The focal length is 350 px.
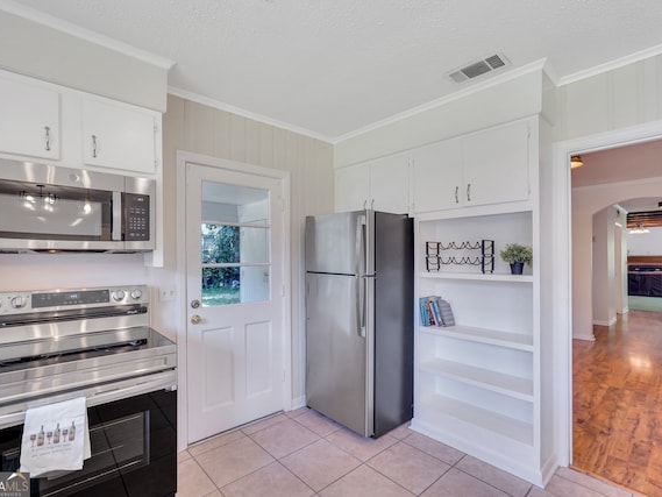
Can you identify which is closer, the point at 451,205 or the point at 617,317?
the point at 451,205

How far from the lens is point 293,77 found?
7.48ft

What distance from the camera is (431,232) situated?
2.97 metres

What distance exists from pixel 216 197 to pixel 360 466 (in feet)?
7.07

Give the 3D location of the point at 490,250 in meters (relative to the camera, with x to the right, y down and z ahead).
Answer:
(1.22, 0.02, 2.70)

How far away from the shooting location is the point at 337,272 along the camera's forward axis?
2.73 m

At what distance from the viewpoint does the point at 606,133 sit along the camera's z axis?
84.4 inches

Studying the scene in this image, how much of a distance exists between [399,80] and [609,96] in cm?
126

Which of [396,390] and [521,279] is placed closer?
[521,279]

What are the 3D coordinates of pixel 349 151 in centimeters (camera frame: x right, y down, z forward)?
(18, -92, 334)

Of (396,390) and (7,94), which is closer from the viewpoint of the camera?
(7,94)

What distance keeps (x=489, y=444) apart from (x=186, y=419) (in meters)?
2.10

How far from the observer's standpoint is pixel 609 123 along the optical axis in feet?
7.03

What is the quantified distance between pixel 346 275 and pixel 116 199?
5.11ft

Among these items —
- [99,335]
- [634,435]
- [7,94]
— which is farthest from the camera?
[634,435]

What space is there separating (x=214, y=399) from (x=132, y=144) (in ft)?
6.12

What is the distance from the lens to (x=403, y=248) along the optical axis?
2796mm

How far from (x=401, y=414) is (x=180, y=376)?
1.71 m

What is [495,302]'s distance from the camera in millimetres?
2684

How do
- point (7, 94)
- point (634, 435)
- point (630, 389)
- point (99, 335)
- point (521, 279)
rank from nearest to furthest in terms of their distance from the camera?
point (7, 94) → point (99, 335) → point (521, 279) → point (634, 435) → point (630, 389)

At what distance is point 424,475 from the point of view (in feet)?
7.25

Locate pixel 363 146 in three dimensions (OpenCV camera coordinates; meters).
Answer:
(0.30, -0.94, 3.21)

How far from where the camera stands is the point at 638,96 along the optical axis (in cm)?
205
